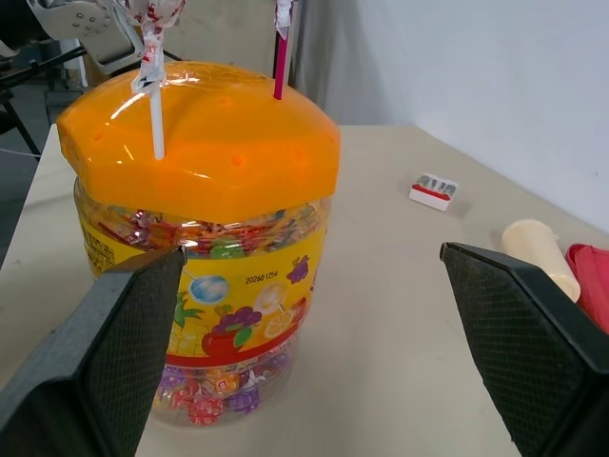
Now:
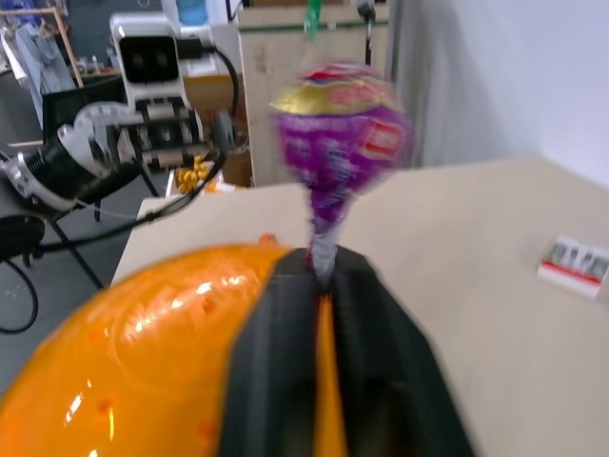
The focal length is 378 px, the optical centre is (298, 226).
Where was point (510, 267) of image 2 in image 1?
[390, 191]
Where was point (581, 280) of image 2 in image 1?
[438, 197]
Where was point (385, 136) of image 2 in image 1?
moved
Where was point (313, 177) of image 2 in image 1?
moved
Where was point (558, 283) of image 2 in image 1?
[422, 201]
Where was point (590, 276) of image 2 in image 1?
[444, 194]
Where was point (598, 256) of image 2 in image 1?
[449, 184]
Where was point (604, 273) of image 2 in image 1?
[452, 194]
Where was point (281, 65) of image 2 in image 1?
[195, 20]
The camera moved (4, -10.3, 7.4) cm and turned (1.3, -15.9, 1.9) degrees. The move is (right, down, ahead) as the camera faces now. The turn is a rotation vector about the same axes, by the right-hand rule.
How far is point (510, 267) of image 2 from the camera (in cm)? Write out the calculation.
Same point in image 1: (390, 191)
Lens distortion: small
Without the rotation = (390, 191) rotated by (-1.3, 15.9, -1.9) degrees = (511, 191)
Parallax in y = 191 - 267 = -76 px
Pixels from centre = 191 - 226 = -35 px
Depth = (focal length * move down - pixels from centre * move ahead) / parallax = (378 * (-10.3) - (-35) * 7.4) / (-76) = (-3893.4 - (-259)) / (-76) = -3634.4 / (-76) = 47.8 cm
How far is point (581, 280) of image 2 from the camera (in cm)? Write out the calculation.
Same point in image 1: (438, 197)
Lens distortion: small
Without the rotation = (438, 197) rotated by (-1.3, 15.9, -1.9) degrees = (573, 194)
Parallax in y = 194 - 280 = -86 px
Pixels from centre = 194 - 226 = -32 px
Depth = (focal length * move down - pixels from centre * move ahead) / parallax = (378 * (-10.3) - (-32) * 7.4) / (-86) = (-3893.4 - (-236.8)) / (-86) = -3656.6 / (-86) = 42.5 cm
